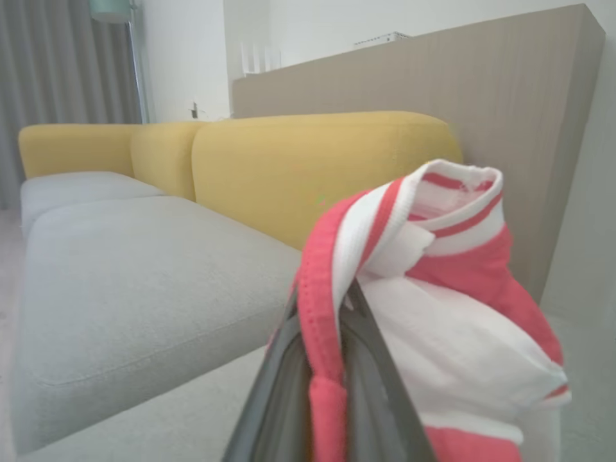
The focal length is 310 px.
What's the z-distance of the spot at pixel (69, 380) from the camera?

40.2 cm

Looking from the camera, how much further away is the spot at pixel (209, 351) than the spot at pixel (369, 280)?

38.9 cm

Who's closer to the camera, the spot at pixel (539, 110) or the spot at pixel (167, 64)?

the spot at pixel (539, 110)

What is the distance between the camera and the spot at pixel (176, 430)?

27.3 cm

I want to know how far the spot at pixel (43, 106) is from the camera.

266.7 cm

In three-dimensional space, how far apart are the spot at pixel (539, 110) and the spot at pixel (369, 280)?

70.5 cm

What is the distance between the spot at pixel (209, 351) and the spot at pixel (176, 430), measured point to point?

21.7 cm

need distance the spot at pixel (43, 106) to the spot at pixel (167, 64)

123.5 cm

